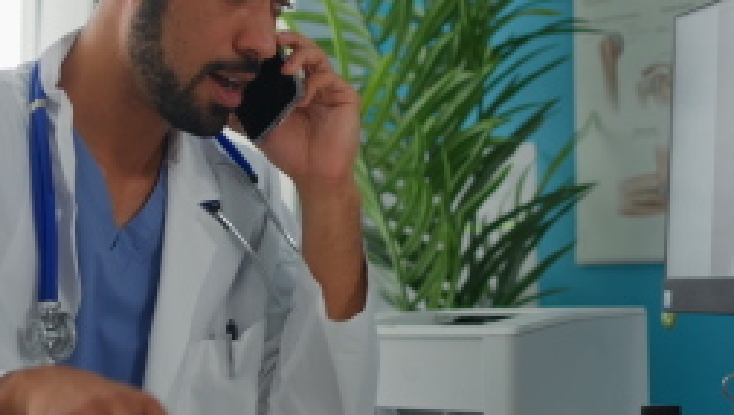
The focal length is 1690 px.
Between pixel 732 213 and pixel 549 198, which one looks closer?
pixel 732 213

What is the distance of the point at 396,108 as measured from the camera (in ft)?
10.3

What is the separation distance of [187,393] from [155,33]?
15.7 inches

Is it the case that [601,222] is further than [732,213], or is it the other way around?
[601,222]

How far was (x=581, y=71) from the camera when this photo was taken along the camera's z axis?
3151 mm

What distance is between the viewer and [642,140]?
3.02 metres

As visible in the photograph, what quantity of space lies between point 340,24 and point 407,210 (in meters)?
0.38

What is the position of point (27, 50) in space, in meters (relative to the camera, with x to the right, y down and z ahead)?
(-0.80, -0.37, 3.96)

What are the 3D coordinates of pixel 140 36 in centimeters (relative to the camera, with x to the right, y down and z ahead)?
(-25, -19, 188)

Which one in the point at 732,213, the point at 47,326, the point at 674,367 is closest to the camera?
the point at 47,326

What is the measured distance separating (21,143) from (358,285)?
406mm

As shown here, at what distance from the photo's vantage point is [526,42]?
10.2 ft

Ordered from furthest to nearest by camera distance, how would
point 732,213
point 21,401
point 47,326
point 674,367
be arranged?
point 674,367
point 732,213
point 47,326
point 21,401

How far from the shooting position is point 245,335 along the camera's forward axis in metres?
1.87

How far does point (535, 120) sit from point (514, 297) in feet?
1.06

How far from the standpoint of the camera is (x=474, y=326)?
2.39 m

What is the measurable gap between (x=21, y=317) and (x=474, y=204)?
1.38 metres

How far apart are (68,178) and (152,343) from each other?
199mm

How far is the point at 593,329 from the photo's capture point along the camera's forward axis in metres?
2.42

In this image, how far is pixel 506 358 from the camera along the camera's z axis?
232 centimetres

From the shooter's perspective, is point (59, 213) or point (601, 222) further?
point (601, 222)

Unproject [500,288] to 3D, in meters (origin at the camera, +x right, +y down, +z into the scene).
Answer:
(0.24, 0.15, 3.05)

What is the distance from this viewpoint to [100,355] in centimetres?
183
